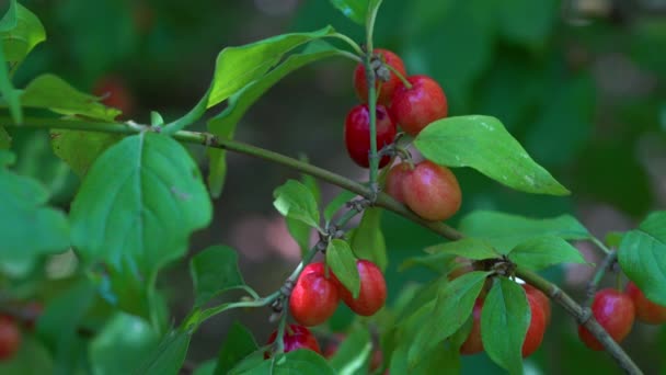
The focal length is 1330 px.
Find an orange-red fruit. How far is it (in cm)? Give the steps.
Location: (313, 296)
Edges: (307, 326), (320, 262)
Size in the image = sqrt((320 - 307)**2 + (326 - 262)**2) = 65 px
Physical size ~ 1.6 cm
Distance from the camera = focal length * physical size / size in the image = 1330 * 1.6 / 65 = 32.7 cm
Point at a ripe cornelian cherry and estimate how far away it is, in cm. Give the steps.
Location: (364, 134)
Edges: (363, 166), (377, 105)
Size in the image = sqrt((377 - 363)**2 + (166 - 105)**2) = 63 px
Physical size ~ 1.6 cm
Distance from the camera = focal length * physical size / size in the image = 1330 * 1.6 / 63 = 33.8 cm
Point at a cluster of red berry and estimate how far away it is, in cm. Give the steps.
Location: (412, 120)
Edges: (375, 49), (434, 218)
Size in the image = sqrt((434 - 375)**2 + (218 - 49)**2) = 179 px
Physical size ~ 4.6 cm
Distance from the camera = focal length * physical size / size in the image = 1330 * 4.6 / 179 = 34.2 cm
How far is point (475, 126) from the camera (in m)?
0.326
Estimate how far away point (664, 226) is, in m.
0.350
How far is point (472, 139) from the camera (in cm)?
32.4
